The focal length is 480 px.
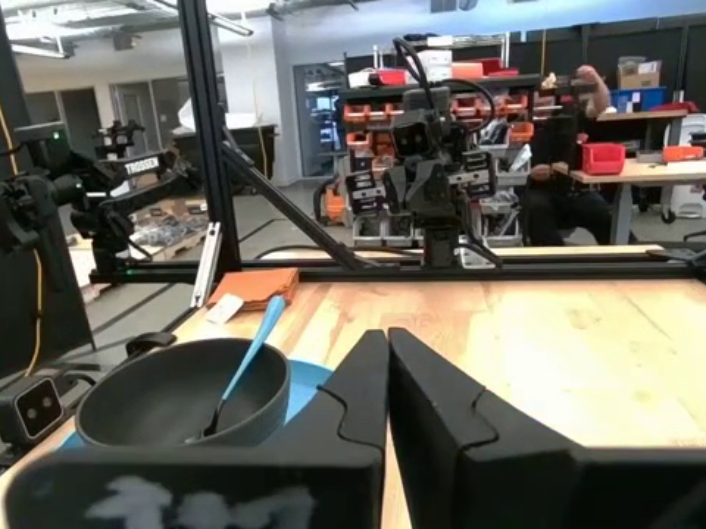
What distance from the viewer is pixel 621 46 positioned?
3.727m

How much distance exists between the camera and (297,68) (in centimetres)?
503.2

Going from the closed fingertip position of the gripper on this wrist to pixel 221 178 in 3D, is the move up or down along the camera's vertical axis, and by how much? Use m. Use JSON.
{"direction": "up", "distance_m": 0.157}

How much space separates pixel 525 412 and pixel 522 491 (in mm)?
419

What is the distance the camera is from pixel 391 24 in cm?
477.4

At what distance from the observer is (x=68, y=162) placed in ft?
2.430

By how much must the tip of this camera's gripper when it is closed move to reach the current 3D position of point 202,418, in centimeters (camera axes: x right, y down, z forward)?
(-12.8, 10.5, 26.8)

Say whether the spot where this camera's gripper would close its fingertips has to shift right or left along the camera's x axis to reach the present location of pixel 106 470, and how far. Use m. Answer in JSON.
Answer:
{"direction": "left", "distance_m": 0.025}

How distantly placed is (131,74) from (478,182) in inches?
204.99

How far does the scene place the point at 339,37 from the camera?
490.5cm

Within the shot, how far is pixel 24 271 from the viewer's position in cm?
204.4

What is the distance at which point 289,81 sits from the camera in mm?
5061

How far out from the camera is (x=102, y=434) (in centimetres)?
31.6

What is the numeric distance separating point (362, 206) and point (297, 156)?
477.6 centimetres

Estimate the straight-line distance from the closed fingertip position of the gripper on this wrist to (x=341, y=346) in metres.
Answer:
0.459

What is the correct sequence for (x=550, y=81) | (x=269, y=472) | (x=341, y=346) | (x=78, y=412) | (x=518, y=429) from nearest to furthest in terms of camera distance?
(x=269, y=472), (x=518, y=429), (x=78, y=412), (x=341, y=346), (x=550, y=81)

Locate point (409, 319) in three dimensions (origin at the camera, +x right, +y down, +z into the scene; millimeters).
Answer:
(73, 72, 625)

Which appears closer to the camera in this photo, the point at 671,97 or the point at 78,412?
the point at 78,412

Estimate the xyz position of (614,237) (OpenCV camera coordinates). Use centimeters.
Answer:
(139.6, -14.6, 258.6)

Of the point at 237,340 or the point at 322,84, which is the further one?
the point at 322,84

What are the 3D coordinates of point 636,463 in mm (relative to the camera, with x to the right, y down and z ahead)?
(21, 14, 35)

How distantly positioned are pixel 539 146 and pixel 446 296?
2.118m

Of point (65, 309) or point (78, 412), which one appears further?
point (65, 309)

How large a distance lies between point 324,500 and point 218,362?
39.4 cm

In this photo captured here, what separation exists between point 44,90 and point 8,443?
17.488 feet

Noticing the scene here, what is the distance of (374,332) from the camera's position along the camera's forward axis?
10.3cm

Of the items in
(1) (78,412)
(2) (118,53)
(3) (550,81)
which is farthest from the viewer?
(2) (118,53)
